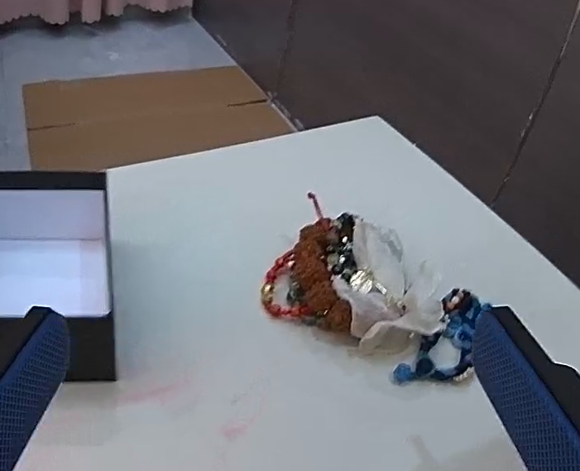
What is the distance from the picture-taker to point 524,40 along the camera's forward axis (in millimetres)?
701

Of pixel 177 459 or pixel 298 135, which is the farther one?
pixel 298 135

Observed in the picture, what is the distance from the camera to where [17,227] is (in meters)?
0.302

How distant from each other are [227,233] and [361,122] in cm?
22.1

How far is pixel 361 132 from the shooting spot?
0.498 meters

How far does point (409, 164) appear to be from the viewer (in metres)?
0.475

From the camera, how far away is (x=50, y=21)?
4.722 feet

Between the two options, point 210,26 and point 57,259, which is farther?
point 210,26

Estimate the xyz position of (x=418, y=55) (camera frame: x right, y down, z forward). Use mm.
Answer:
(248, -335, 906)

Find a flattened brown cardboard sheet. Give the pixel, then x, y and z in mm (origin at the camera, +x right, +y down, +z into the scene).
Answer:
[138, 116], at (-385, -297, 1230)

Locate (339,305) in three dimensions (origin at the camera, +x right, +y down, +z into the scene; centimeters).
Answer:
(3.0, 4.2, 30.3)

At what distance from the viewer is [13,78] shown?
125.9cm

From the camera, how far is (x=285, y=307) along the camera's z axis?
0.328 m

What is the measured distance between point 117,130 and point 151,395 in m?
1.033

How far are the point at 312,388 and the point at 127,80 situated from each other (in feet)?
4.208

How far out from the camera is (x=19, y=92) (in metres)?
1.210

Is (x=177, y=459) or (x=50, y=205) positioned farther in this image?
(x=50, y=205)

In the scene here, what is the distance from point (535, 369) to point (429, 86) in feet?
2.940
